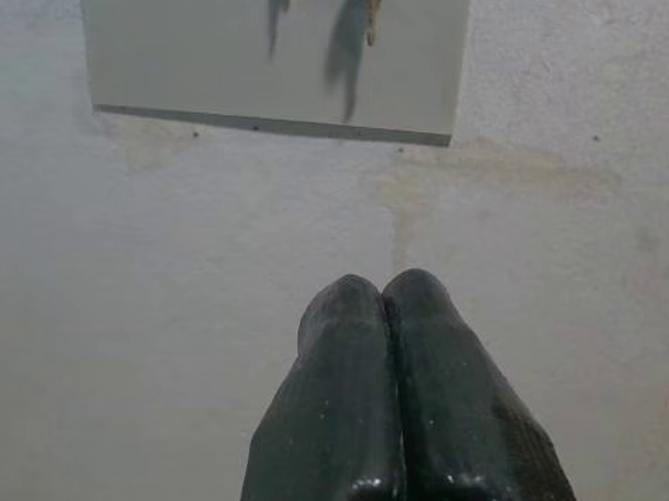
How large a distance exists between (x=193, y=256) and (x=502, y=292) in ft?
0.874

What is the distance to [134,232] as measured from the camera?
0.515 m

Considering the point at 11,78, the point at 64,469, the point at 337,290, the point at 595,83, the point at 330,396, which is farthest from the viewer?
the point at 64,469

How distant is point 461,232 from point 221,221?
0.658ft

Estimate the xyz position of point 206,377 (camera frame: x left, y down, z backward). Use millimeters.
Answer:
(126, 125, -555)

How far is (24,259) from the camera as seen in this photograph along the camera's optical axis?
55.5 centimetres

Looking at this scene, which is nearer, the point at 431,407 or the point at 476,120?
the point at 431,407

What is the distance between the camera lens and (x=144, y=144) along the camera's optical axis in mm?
481

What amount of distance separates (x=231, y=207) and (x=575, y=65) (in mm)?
281

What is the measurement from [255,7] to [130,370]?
36.9cm

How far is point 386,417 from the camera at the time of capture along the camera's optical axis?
0.062 m

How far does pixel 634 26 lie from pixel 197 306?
40.7 cm

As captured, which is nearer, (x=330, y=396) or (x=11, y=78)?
(x=330, y=396)

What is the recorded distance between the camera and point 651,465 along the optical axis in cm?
48.5

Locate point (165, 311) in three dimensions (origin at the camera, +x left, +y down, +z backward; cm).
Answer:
(16.1, 5.8, -53.8)

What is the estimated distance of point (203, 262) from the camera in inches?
20.06

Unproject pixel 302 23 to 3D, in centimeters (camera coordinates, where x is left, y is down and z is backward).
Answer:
(2.3, -16.3, -41.3)

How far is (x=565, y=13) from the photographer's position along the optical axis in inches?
15.06

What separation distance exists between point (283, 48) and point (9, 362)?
0.455 meters

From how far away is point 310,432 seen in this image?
0.060m

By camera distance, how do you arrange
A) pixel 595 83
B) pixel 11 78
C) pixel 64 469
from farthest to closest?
pixel 64 469
pixel 11 78
pixel 595 83

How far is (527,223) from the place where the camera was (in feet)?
1.426

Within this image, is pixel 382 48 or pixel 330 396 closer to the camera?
pixel 330 396
